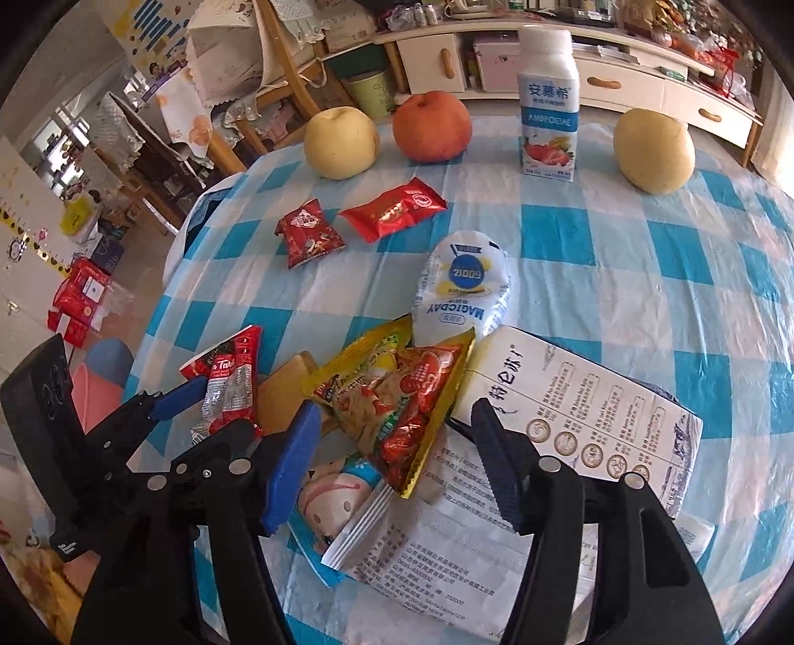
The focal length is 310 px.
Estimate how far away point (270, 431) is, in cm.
18.4
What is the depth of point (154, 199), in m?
1.169
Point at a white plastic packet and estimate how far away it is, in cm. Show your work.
Location: (464, 281)
Endpoints: (417, 290), (510, 283)
Apparent size = sqrt((510 - 417)^2 + (290 - 283)^2) = 93 px
Physical size: about 5.6 cm
Depth = focal length * physical size / apparent size = 310 * 5.6 / 93 = 18.7 cm
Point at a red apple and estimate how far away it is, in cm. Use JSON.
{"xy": [431, 126], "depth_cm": 22.5}
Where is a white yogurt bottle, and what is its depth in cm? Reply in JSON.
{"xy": [561, 95], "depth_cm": 14.6}
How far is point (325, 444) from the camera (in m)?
0.179
